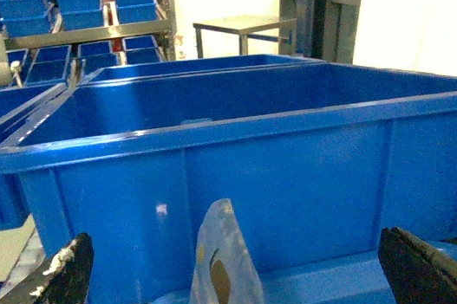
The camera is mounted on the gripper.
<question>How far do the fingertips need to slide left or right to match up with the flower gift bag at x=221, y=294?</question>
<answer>0.002 m to the left</answer>
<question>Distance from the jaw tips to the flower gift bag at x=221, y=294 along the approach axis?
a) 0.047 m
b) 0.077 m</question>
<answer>a</answer>
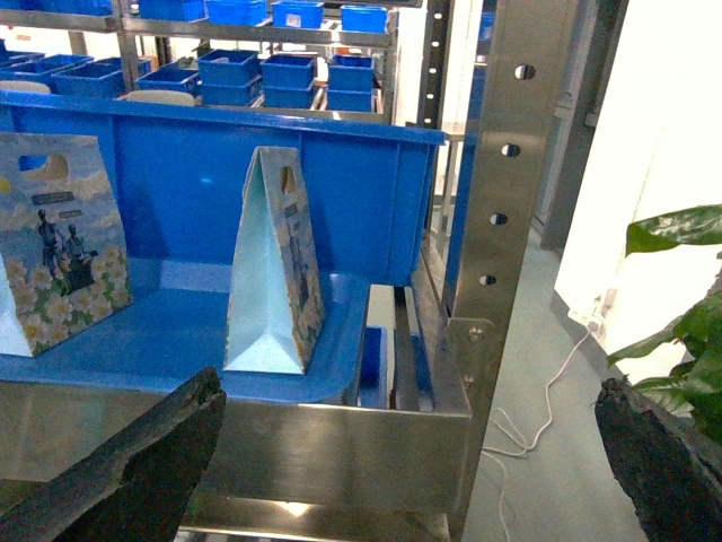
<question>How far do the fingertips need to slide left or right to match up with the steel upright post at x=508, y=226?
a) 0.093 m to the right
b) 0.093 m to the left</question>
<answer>a</answer>
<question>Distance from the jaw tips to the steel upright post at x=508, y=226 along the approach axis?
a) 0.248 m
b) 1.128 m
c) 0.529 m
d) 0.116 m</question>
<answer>a</answer>
